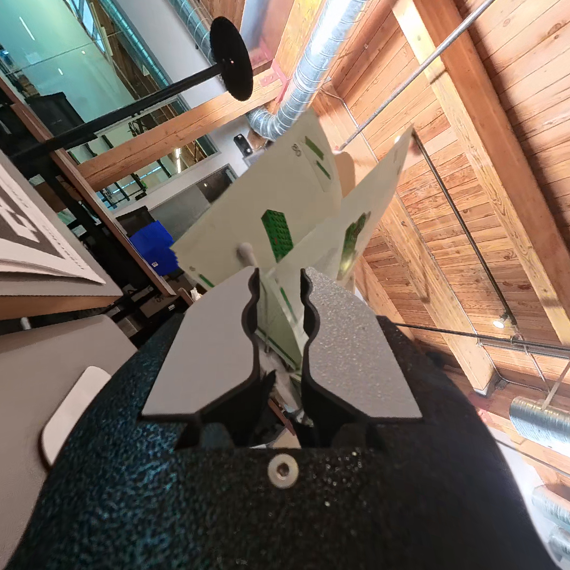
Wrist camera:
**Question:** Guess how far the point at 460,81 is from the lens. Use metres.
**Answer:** Estimated at 1.870 metres.

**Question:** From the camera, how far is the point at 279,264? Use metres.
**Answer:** About 0.162 metres from the camera.

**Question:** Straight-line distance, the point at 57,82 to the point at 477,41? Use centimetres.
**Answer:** Best guess: 488.3 centimetres.

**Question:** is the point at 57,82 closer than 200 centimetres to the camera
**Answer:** No

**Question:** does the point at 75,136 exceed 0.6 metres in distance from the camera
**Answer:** Yes

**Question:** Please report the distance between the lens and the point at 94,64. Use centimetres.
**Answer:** Around 375.4 centimetres.

